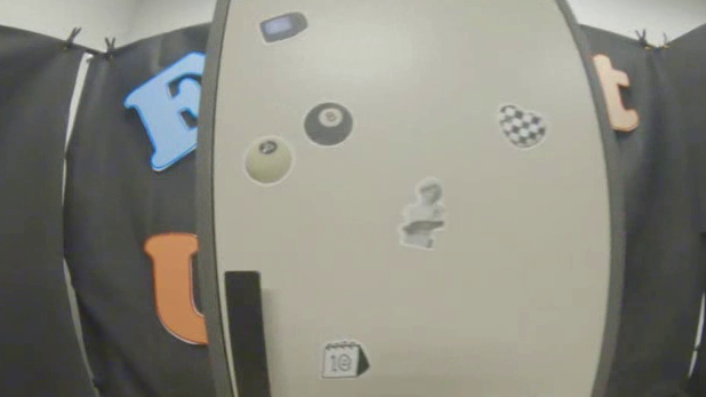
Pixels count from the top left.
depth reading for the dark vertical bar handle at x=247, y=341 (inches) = 11.3
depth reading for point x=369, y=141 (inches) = 12.5
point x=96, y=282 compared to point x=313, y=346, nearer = point x=313, y=346
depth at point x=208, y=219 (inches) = 12.6
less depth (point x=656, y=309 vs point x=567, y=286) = point x=567, y=286
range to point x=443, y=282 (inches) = 11.6
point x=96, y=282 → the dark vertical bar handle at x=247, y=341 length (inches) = 31.0
